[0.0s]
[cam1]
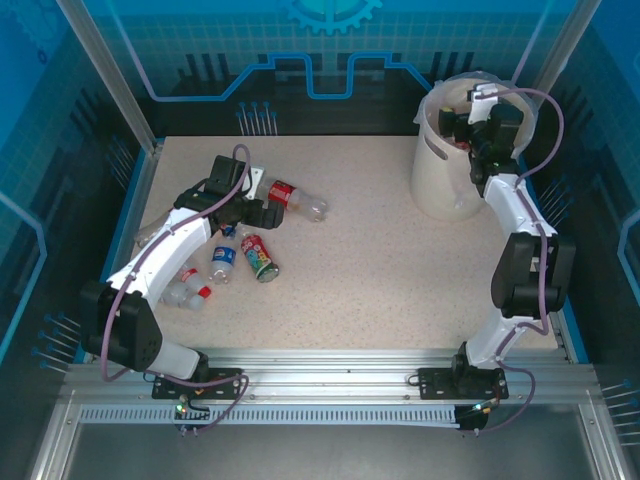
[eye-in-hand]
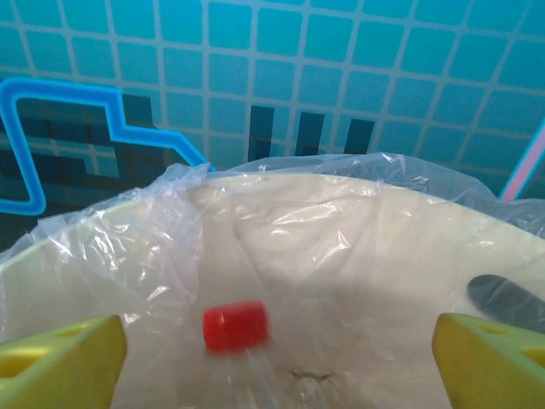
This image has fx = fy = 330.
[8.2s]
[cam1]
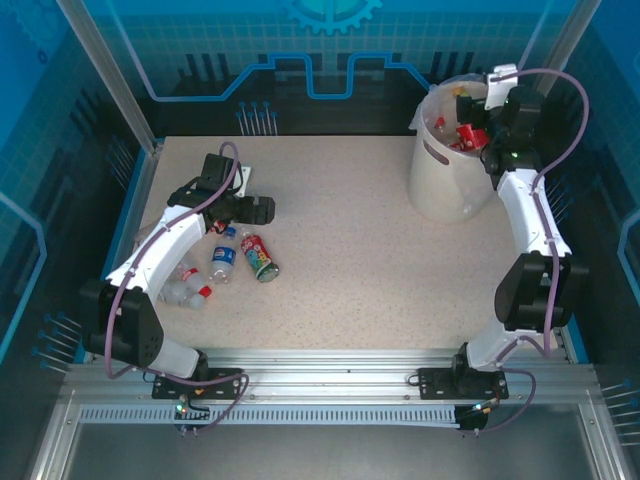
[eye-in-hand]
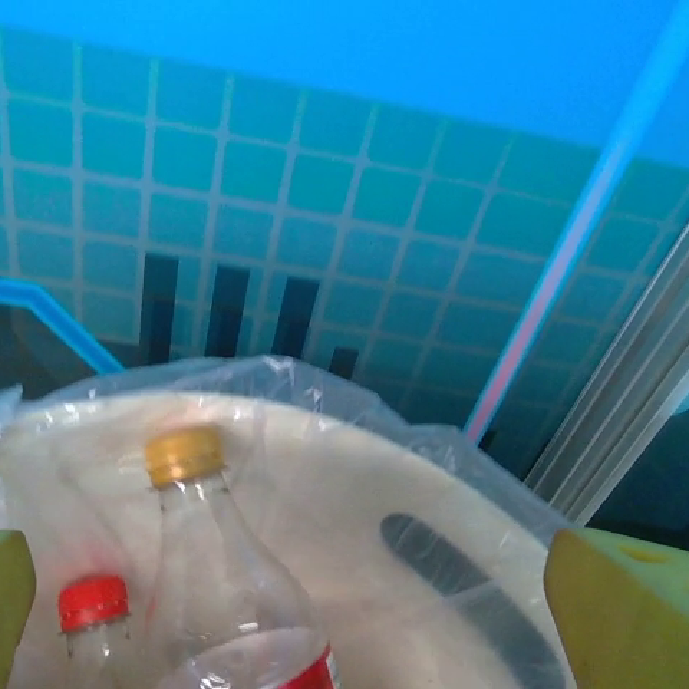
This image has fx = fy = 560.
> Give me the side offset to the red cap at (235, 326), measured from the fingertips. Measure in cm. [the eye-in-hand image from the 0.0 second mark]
2.5 to the left
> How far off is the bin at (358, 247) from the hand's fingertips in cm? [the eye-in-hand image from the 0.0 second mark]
11.4
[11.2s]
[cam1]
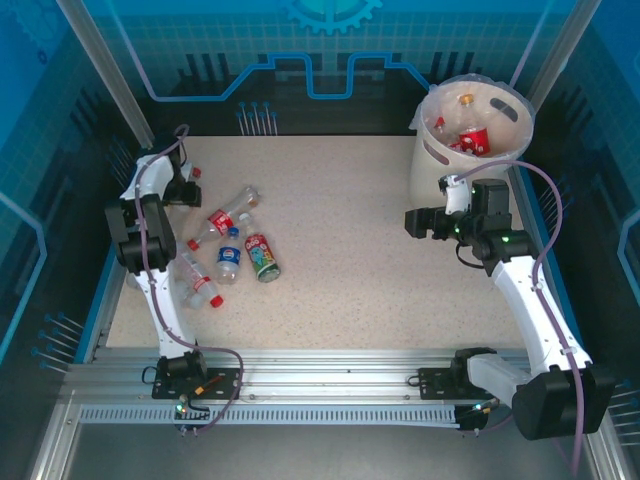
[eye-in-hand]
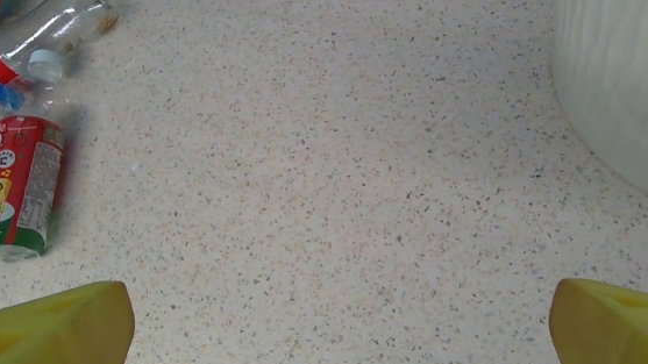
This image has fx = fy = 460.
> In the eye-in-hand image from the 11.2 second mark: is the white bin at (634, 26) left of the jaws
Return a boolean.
false
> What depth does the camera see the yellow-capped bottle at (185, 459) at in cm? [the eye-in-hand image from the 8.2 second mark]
23.4
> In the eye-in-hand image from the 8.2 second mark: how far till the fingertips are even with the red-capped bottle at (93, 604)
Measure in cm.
10.2
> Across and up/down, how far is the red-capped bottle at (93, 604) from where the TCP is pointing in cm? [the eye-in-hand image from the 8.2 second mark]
8.4 to the left, 13.7 down
